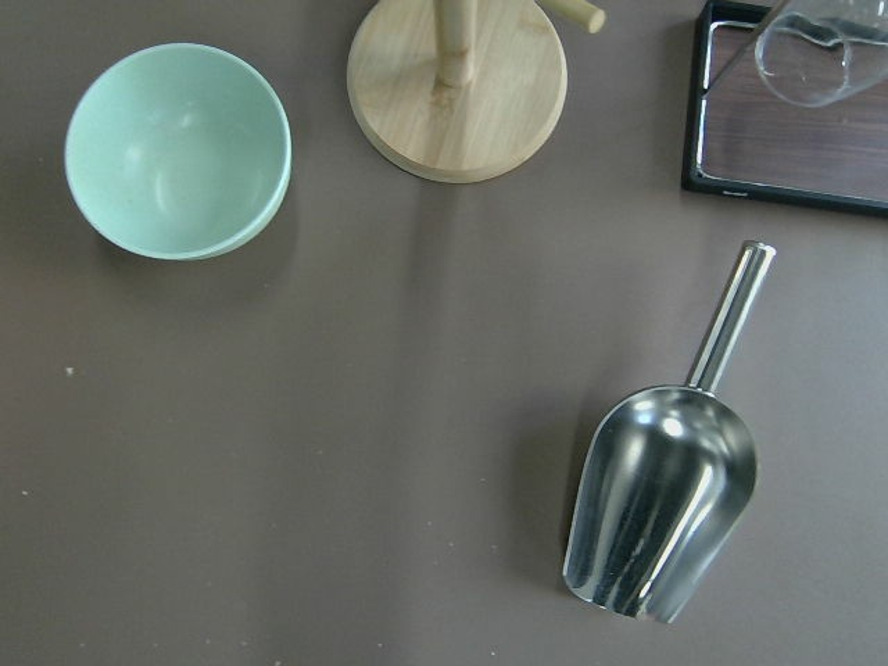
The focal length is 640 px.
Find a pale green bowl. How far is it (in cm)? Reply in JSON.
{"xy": [176, 146], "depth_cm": 42.4}
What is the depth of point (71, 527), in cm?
40.8
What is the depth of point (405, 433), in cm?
41.4
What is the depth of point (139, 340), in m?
0.423
